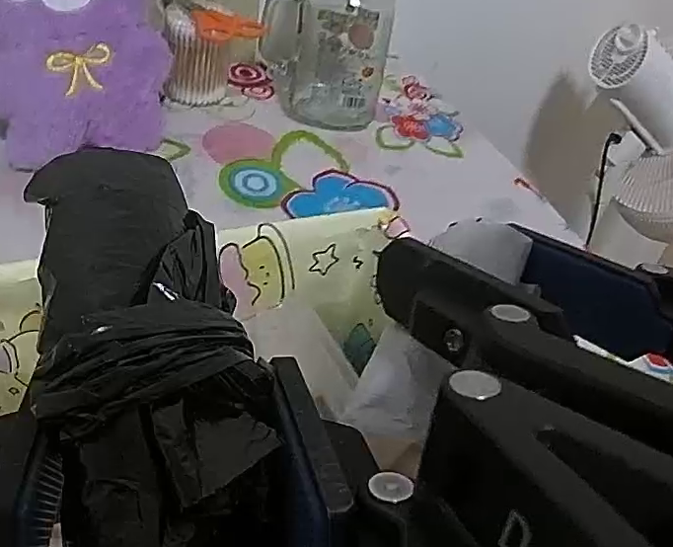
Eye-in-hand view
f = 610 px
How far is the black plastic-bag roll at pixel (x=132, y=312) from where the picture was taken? 0.096 m
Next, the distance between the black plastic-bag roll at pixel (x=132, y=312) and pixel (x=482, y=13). 0.673 m
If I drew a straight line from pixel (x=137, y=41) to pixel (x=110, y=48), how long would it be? 0.024 m
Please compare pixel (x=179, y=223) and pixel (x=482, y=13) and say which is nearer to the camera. pixel (x=179, y=223)
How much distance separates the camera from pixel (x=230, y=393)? 0.097 m
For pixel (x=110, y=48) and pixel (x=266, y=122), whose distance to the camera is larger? pixel (x=266, y=122)
